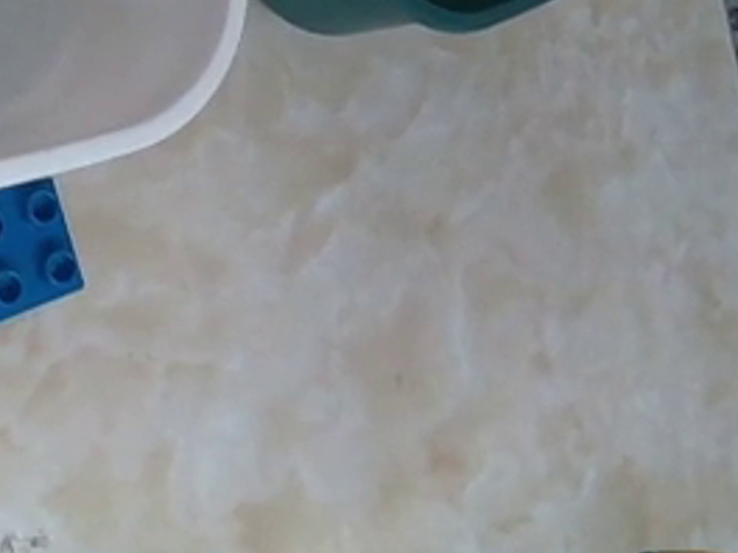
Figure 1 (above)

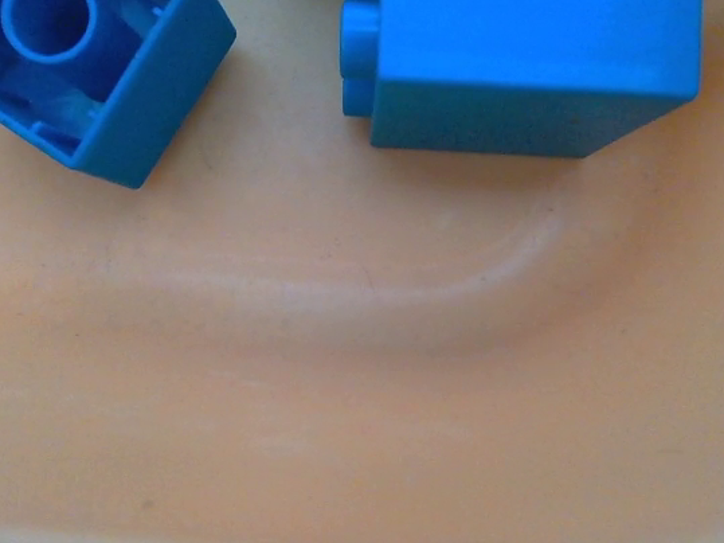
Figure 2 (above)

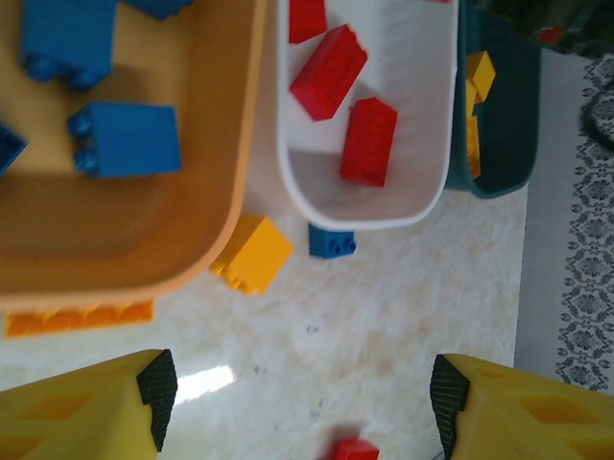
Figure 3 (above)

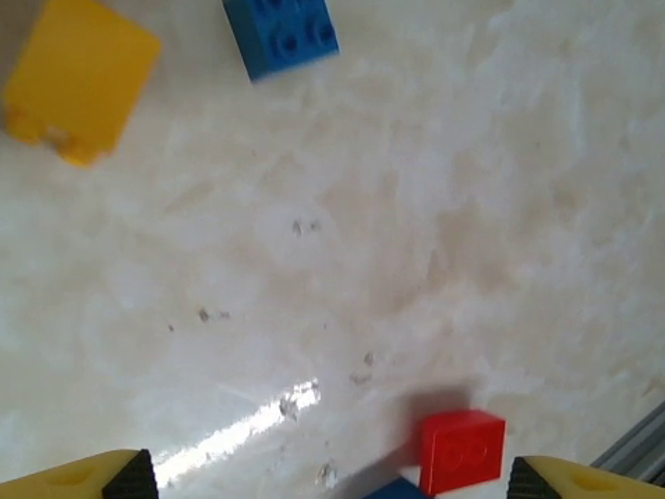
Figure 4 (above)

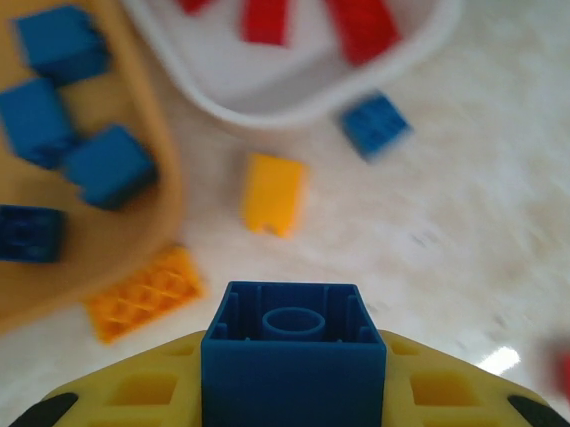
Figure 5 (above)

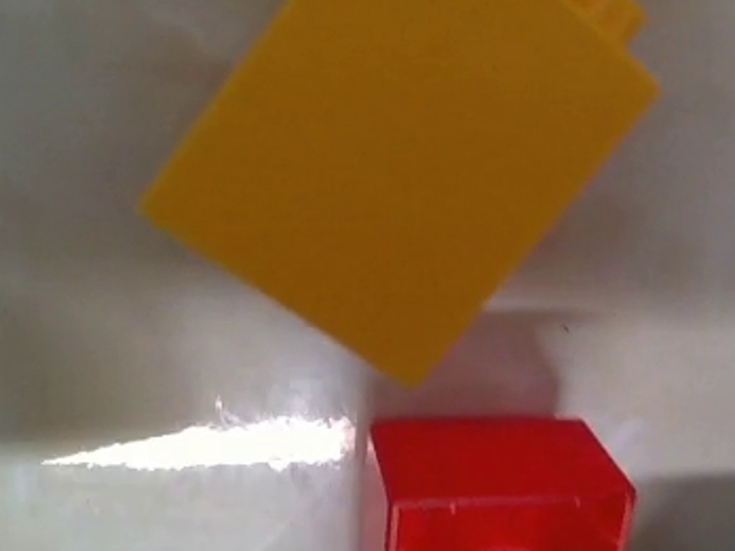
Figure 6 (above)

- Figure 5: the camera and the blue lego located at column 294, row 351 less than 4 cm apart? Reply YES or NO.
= NO
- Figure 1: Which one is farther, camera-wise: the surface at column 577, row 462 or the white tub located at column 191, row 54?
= surface at column 577, row 462
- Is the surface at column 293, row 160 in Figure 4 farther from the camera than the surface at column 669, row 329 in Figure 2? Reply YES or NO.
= YES
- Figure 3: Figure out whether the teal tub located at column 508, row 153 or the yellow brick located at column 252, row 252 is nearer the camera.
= yellow brick
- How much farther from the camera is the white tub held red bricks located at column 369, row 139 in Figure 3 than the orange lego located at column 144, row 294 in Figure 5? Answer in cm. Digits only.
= 6.7
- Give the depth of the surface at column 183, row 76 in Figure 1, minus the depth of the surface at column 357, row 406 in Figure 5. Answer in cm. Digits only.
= 19.1
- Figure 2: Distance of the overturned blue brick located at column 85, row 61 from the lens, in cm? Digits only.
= 7.5
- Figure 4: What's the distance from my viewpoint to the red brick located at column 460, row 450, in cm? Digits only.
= 25.7
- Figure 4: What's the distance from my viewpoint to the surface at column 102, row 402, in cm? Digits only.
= 19.4
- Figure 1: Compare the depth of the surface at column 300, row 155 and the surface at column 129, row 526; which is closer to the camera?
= surface at column 129, row 526
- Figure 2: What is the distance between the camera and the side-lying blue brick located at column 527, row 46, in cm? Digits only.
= 6.1
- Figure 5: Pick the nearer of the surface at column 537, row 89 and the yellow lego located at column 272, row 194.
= yellow lego located at column 272, row 194
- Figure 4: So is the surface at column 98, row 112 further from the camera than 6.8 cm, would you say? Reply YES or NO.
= YES
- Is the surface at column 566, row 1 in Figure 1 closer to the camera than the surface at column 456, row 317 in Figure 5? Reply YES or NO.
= NO
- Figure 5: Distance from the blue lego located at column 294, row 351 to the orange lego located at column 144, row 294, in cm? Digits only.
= 18.2
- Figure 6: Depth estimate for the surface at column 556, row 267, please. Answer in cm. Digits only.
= 11.5
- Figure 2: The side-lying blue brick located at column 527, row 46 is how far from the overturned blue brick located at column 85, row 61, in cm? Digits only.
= 6.0
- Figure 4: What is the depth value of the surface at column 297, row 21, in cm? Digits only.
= 20.5
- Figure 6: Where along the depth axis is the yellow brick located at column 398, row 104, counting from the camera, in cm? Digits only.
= 7.4
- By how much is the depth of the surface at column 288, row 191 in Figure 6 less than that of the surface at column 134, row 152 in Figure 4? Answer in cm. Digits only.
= 12.2
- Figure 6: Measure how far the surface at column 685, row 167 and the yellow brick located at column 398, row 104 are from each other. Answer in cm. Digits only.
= 5.7
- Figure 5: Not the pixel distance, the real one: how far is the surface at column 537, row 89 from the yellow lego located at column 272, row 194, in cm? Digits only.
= 20.4
